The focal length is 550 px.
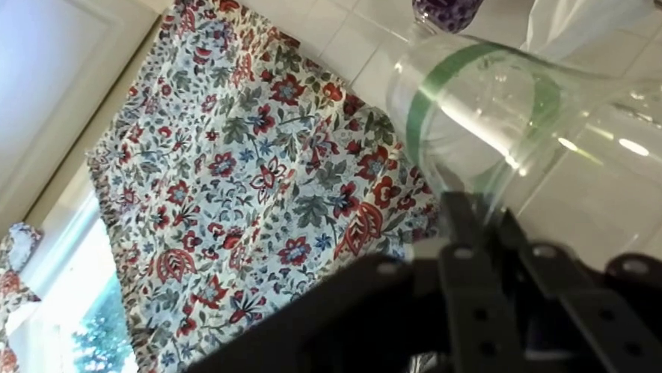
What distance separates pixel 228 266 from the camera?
0.681 meters

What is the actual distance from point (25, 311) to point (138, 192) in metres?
0.528

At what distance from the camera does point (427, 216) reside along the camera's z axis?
1.662 ft

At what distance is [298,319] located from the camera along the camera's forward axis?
0.337 ft

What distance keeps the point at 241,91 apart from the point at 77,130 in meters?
1.036

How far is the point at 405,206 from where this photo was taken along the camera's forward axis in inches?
20.06

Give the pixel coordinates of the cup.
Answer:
(556, 134)

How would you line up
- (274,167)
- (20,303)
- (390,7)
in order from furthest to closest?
(20,303)
(390,7)
(274,167)

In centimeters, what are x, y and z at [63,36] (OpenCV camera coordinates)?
(-69.3, -39.3, 147.7)

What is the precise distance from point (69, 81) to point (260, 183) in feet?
3.486

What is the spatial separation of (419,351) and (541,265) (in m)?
0.034

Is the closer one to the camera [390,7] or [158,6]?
[390,7]

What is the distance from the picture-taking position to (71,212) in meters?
1.398

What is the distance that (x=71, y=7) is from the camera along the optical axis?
4.754 ft

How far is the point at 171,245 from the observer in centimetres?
81.7

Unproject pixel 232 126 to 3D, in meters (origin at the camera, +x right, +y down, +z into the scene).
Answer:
(-0.138, -0.085, 0.782)

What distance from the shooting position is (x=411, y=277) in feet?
0.383

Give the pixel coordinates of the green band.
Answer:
(434, 85)

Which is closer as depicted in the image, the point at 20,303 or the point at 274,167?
the point at 274,167
